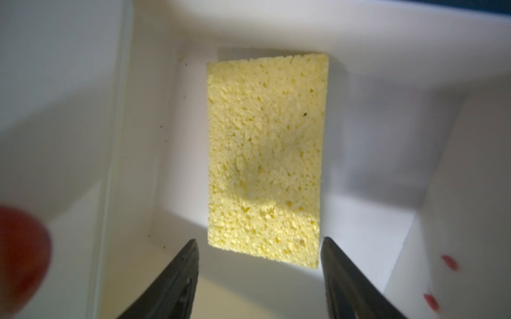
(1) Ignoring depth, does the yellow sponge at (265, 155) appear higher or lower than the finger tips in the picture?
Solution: higher
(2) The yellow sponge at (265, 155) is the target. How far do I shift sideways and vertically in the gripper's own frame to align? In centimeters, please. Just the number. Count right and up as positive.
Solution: [0.5, 3.8]
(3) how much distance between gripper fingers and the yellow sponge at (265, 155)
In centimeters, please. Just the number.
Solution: 5.1
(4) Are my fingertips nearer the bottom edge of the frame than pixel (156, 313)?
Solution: no
